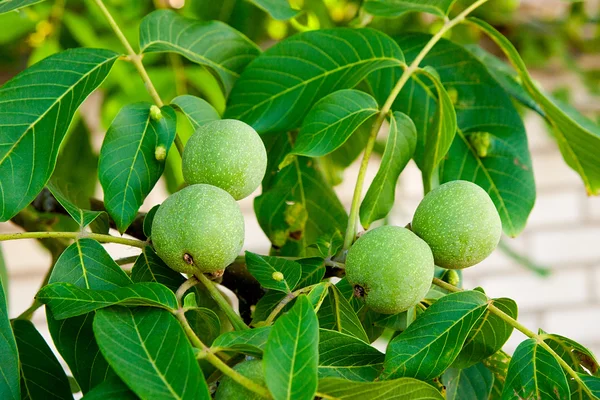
* **width of the green leaf at [474, 124]:** 0.062 m
* **the green walnut at [198, 230] measured width:** 0.043 m
* **farthest of the shaded leaf at [307, 74] and the sunlit leaf at [133, 159]:** the shaded leaf
* **the sunlit leaf at [133, 159] tip-to-tip length:** 0.062 m
